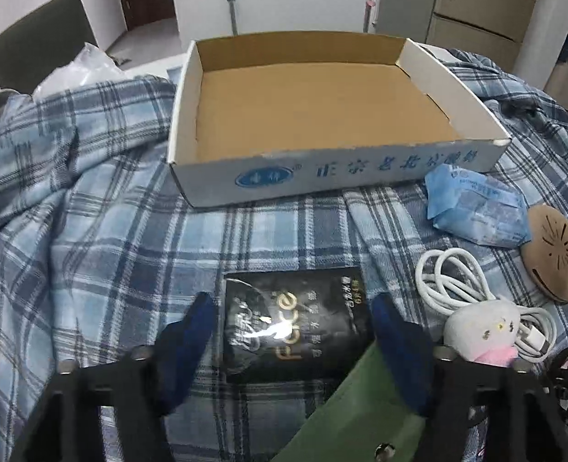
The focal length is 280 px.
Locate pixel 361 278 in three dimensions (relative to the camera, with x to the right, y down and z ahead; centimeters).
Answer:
(3.5, 2.1, 12.3)

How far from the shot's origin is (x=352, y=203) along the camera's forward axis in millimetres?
167

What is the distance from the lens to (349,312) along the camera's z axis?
0.11 metres

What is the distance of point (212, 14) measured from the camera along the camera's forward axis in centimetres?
95.3

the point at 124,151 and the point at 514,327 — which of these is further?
the point at 124,151

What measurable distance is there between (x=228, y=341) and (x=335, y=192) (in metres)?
0.11

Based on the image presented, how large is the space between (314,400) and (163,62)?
1.313 ft

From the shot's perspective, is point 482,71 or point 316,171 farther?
point 482,71

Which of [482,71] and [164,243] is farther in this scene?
[482,71]

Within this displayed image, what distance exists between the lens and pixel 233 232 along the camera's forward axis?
161 mm

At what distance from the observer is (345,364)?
0.10 meters

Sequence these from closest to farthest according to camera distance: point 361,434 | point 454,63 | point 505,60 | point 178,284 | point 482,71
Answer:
point 361,434
point 178,284
point 482,71
point 454,63
point 505,60

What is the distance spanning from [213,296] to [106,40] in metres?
3.63

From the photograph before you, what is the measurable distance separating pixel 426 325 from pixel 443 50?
490 millimetres

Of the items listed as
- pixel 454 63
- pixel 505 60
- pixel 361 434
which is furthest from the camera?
pixel 505 60

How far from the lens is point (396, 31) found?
3.072ft

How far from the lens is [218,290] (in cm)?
14.1

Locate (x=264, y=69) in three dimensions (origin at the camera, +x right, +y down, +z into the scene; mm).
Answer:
(-21, -165, 255)

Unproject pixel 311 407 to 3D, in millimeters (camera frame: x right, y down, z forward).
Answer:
(12, 81, 110)

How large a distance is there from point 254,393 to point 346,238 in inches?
3.80

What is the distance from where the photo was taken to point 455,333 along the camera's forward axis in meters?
0.09

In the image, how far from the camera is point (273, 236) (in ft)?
0.52

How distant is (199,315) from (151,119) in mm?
177
